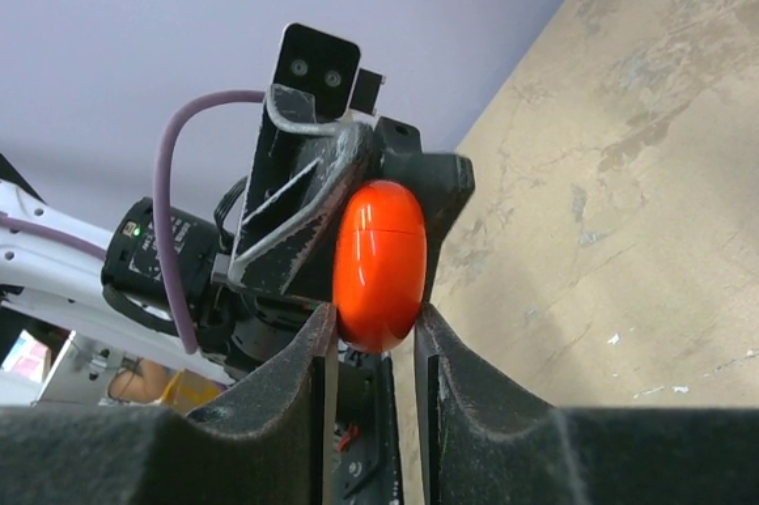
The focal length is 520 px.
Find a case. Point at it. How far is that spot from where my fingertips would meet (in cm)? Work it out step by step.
Where the fingertips would meet: pixel (377, 312), depth ≈ 15.0 cm
Case: pixel (380, 257), depth ≈ 12.8 cm
Ahead = object depth − fingertip depth = 12.8 − 15.0 = -2.2 cm
Right of the fingertips ≈ 0.1 cm
Down from the fingertips ≈ -1.6 cm
Straight-line distance = √(ahead² + right² + down²) = √((-2.2)² + 0.1² + (-1.6)²) = 2.7 cm
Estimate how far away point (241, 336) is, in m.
0.298
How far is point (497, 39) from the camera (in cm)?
63.1
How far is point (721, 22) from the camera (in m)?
0.342
